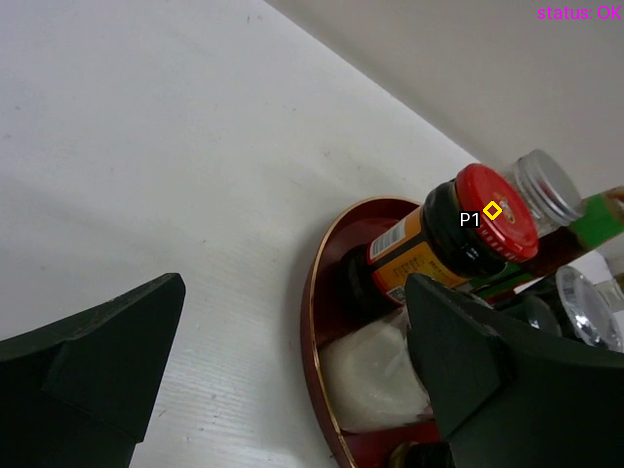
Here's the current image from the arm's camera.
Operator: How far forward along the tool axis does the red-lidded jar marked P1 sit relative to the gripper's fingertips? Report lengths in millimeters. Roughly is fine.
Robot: 66
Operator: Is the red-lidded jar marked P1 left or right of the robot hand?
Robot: right
